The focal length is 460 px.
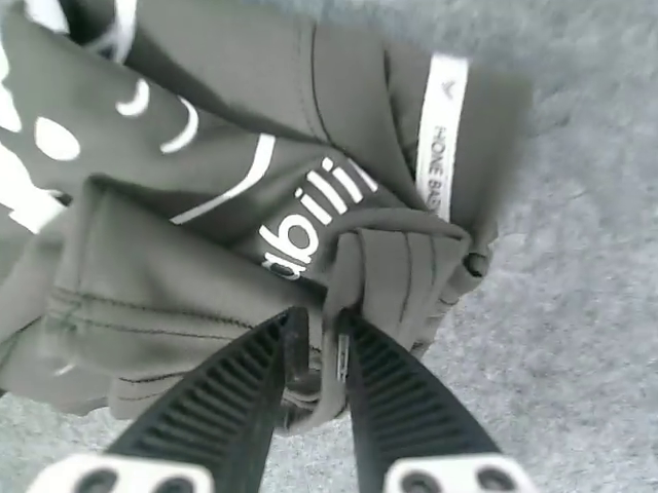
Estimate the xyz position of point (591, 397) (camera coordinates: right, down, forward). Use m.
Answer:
(0.107, 0.064, 0.197)

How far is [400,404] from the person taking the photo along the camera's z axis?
0.09 meters

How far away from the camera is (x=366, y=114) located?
0.416 ft

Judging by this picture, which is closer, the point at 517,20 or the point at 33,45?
the point at 33,45

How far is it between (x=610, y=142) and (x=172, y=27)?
0.14 metres

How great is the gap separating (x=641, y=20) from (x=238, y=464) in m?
0.15

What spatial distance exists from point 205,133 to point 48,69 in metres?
0.04

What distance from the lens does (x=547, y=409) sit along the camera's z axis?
200 millimetres

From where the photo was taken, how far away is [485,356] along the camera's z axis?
189 mm

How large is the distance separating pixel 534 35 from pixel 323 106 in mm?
65

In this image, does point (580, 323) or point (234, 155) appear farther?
point (580, 323)

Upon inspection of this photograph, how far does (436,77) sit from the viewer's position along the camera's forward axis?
0.411 feet

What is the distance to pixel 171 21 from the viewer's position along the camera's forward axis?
12.3 centimetres

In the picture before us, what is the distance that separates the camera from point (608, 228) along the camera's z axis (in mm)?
161

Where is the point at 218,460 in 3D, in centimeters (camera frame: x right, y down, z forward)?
(-2.1, 3.7, 8.1)

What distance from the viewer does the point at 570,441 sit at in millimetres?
207

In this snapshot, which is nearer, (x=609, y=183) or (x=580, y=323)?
(x=609, y=183)
